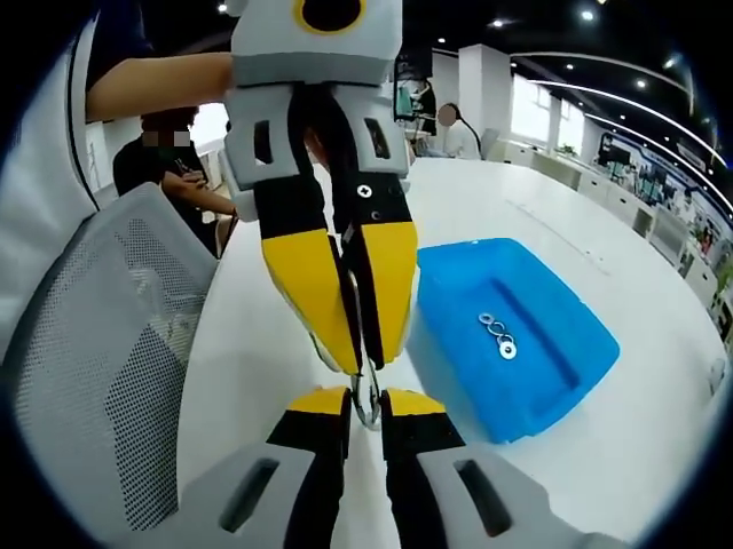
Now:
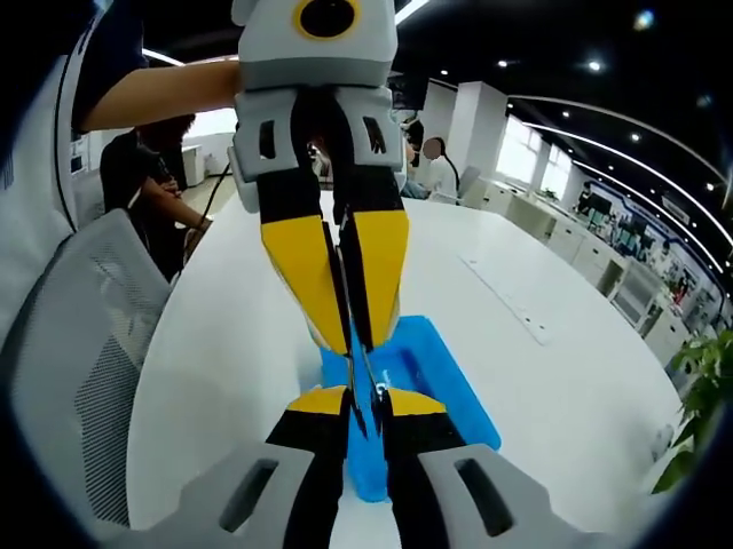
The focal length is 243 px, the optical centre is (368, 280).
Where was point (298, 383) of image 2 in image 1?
hidden
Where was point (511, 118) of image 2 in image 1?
[516, 77]
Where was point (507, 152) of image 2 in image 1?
[519, 111]
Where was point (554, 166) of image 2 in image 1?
[568, 121]
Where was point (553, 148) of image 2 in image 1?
[564, 102]
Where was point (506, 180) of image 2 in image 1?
[523, 139]
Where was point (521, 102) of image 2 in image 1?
[524, 60]
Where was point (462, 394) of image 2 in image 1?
[569, 308]
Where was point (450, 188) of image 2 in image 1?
[473, 150]
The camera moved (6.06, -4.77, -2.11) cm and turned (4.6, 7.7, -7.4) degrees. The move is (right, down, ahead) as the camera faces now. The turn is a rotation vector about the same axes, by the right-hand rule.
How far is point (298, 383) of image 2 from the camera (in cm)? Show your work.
Match in image 1: hidden, so can't triangulate
Estimated depth: about 22.6 cm
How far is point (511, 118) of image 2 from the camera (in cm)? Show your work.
Match in image 1: (516, 77)
Lens distortion: too large to triangulate
Estimated depth: about 353.1 cm
